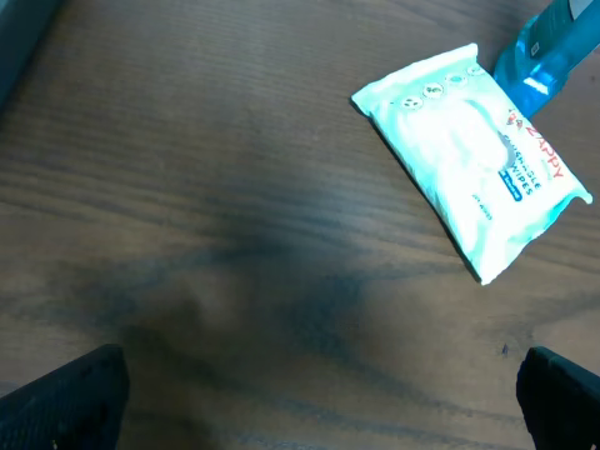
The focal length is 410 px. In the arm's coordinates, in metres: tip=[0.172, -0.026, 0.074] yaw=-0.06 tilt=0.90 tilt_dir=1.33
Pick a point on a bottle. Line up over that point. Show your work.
Bottle: pixel (569, 30)
Where the gripper would land: (270, 387)
Error right in the image ≈ 0.141 m
Error up in the image ≈ 0.178 m
Image right, in the arm's axes = (cos(yaw), sin(yaw)) = (cos(-0.06), sin(-0.06)) = (0.998, -0.060)
Image up, in the arm's axes = (-sin(yaw), cos(yaw)) = (0.060, 0.998)
Move = error right × image right + error up × image up = 0.141 × (0.998, -0.060) + 0.178 × (0.060, 0.998) = (0.151, 0.169) m
New position = tip + move = (0.172, -0.026) + (0.151, 0.169) = (0.323, 0.143) m
Length of the move = √(0.151² + 0.169²) = 0.227 m
Lined up already (within 0.02 m)? 0.227 ≥ 0.02, so no
